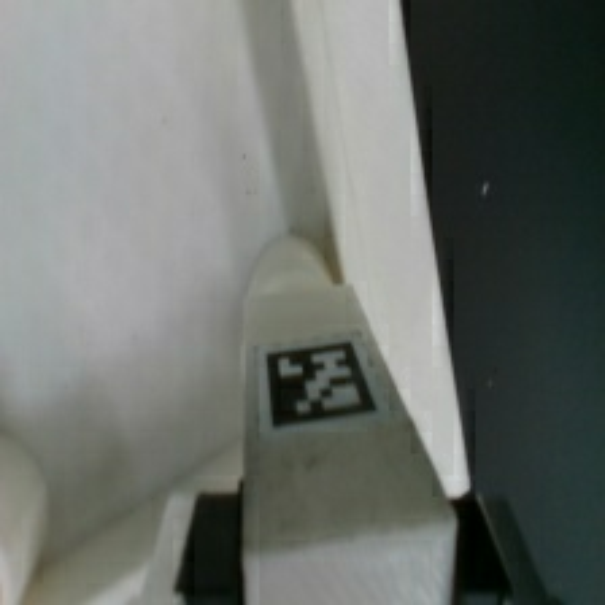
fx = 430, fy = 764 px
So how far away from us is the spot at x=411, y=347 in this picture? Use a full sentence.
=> The camera is separated from the spot at x=411, y=347 by 13.3 cm.
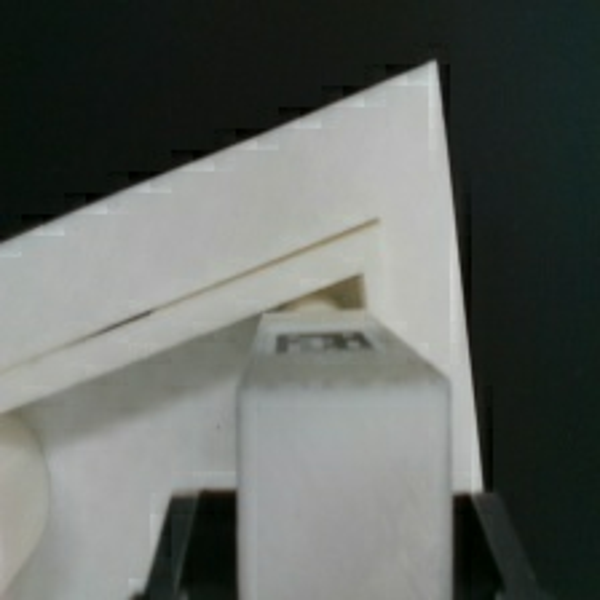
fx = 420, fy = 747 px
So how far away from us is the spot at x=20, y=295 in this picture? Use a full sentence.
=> The camera is separated from the spot at x=20, y=295 by 12.3 cm.
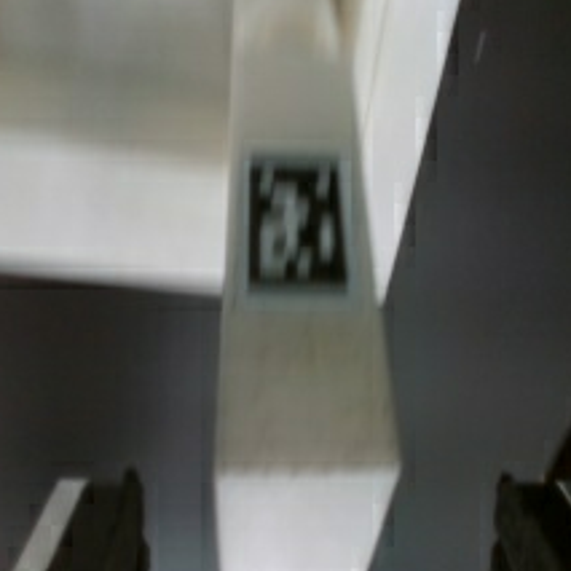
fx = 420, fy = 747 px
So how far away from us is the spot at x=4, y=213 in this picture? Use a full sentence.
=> The camera is separated from the spot at x=4, y=213 by 13.5 cm.
